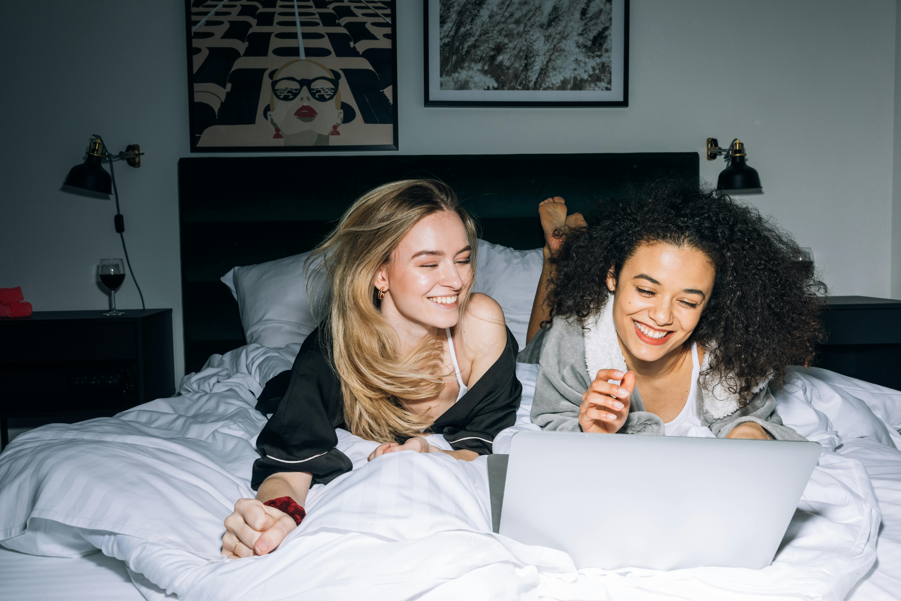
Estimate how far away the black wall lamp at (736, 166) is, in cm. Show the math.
Edge pixels: (707, 139), (760, 188)
Actual size ≈ 32.3 cm
Size in the image = √((760 − 707)² + (188 − 139)²) = 72 px
Focal length ≈ 540 px
Distance = focal length × actual size ÷ size in the image = 540 × 32.3 ÷ 72 = 242.2 cm
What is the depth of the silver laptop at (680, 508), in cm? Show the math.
Edge pixels: (503, 496), (796, 508)
Actual size ≈ 32.2 cm
Size in the image = √((796 − 503)² + (508 − 496)²) = 293 px
Distance = focal length × actual size ÷ size in the image = 540 × 32.2 ÷ 293 = 59.3 cm
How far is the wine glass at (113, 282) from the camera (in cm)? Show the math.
Edge pixels: (111, 258), (113, 316)
Actual size ≈ 22.5 cm
Size in the image = √((113 − 111)² + (316 − 258)²) = 58 px
Distance = focal length × actual size ÷ size in the image = 540 × 22.5 ÷ 58 = 209.5 cm
